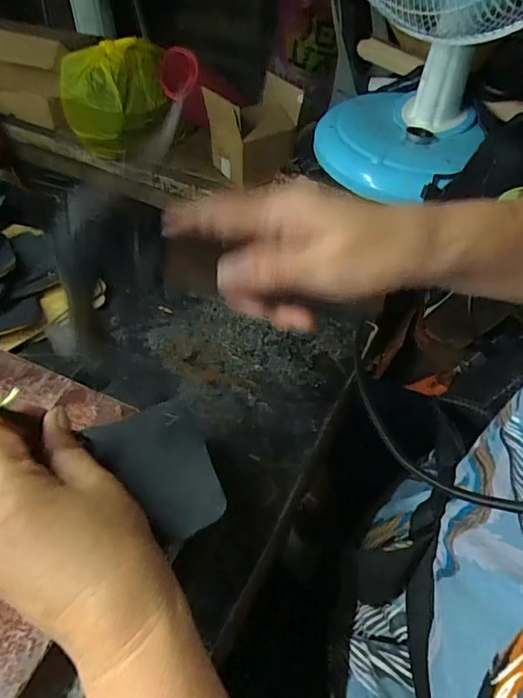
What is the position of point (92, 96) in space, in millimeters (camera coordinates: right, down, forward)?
(-337, -502, 946)

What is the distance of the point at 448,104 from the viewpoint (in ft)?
2.255

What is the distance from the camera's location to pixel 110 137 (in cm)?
102.3

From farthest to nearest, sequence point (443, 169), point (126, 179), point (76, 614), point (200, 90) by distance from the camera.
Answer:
1. point (126, 179)
2. point (200, 90)
3. point (443, 169)
4. point (76, 614)

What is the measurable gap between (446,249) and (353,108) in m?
0.612

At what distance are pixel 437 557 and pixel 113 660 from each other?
196 millimetres

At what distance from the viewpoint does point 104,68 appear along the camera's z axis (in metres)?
0.950

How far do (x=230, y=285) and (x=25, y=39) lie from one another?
3.850 feet

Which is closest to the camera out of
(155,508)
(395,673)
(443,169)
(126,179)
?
(155,508)

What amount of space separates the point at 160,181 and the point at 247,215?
0.951 metres

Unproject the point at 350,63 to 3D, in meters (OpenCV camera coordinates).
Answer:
(0.287, -0.916, 1.526)

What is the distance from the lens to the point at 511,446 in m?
0.241

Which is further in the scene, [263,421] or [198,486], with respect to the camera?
[263,421]

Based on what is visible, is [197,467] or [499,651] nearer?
[499,651]

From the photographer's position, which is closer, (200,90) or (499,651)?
(499,651)

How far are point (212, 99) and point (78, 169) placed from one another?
17.72 inches

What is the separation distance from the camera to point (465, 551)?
0.836 feet

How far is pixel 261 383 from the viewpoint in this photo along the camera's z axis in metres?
0.367

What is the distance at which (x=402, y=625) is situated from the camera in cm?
30.5

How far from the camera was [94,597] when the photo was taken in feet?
0.624

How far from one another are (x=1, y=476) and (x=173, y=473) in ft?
0.313

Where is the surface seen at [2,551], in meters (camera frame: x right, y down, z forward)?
(-0.103, 0.080, 0.188)

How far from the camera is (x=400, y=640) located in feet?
0.991
